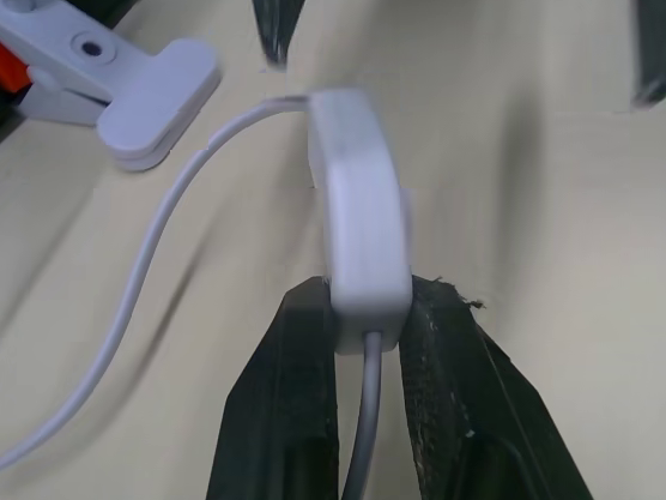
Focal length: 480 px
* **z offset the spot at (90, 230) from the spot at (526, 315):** 4.7 centimeters
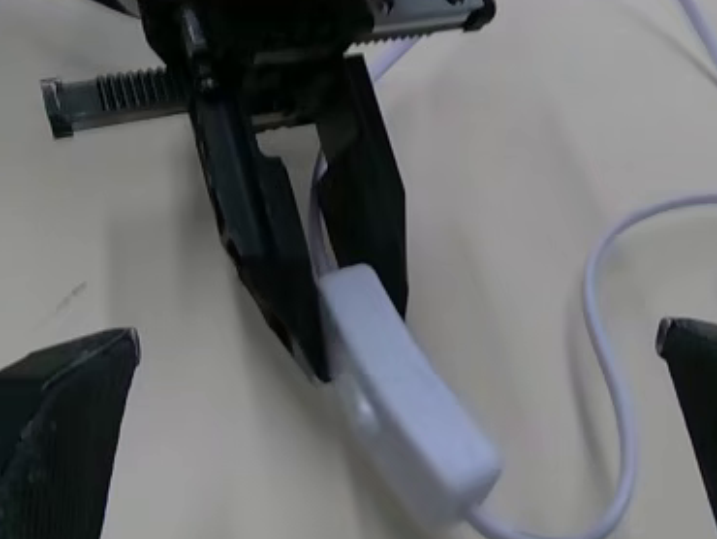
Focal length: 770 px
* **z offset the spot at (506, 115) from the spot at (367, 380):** 15.0 centimeters
